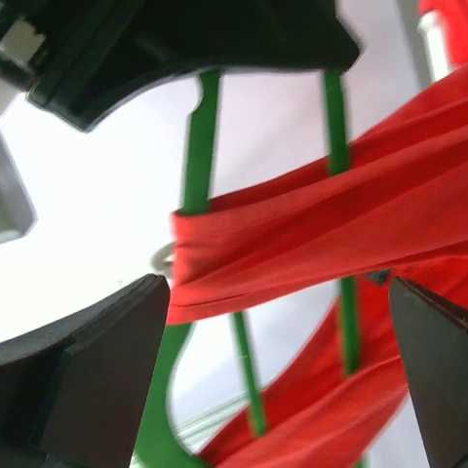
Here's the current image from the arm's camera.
Distance, please: fingertips to the green bar at [257, 414]. ~10.8 cm
